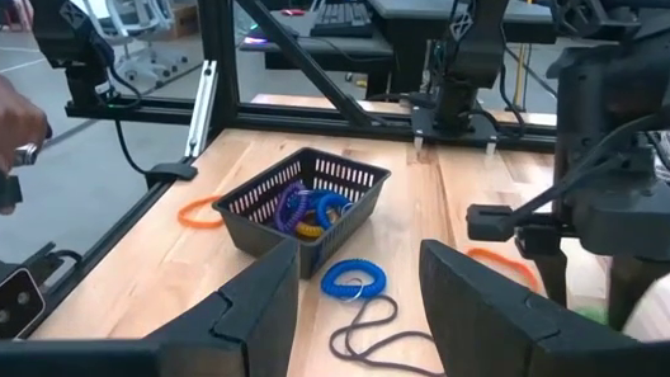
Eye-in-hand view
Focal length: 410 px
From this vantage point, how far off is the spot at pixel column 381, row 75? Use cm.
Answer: 99 centimeters
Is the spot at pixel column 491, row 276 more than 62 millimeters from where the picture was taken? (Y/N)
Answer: Y
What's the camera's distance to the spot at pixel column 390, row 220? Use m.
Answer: 0.45 meters
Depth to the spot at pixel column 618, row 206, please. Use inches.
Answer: 10 inches
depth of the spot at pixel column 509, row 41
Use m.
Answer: 0.85 meters
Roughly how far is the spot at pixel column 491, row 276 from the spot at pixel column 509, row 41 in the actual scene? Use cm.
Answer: 89 centimeters
